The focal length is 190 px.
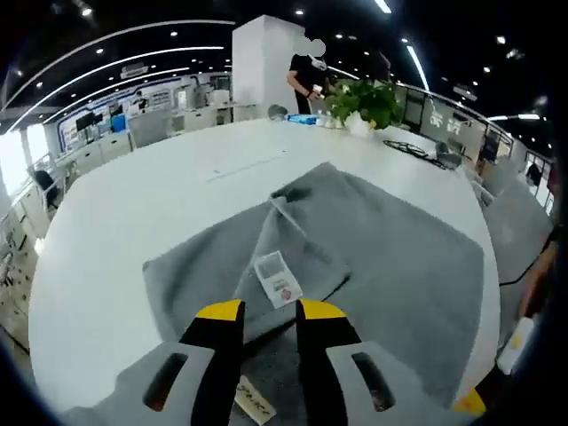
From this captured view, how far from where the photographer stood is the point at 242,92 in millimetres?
2909

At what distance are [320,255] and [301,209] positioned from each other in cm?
8.9

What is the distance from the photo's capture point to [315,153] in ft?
1.662

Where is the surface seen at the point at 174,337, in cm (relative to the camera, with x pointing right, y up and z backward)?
(-9.5, -11.1, -12.4)

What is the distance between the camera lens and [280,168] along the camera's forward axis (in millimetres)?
413

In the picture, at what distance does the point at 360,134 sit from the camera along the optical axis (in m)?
0.786

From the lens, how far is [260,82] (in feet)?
8.299

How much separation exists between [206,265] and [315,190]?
8.24 inches

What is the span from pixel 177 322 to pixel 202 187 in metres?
0.264

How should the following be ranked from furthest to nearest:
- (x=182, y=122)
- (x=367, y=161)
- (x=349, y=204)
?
(x=182, y=122)
(x=367, y=161)
(x=349, y=204)

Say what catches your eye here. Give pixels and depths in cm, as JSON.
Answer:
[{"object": "leafy green potted plant", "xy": [364, 99], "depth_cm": 63.0}, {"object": "grey terry towel", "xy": [390, 267], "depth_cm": 19.1}]

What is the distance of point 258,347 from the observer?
4.64 inches

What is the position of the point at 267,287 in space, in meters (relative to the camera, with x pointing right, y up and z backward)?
(-0.010, -0.066, -0.165)

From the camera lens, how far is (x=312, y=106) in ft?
4.265

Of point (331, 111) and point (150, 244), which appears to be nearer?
point (150, 244)

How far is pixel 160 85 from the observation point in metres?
3.727

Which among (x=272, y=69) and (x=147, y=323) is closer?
(x=147, y=323)

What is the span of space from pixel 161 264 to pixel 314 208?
0.227 meters
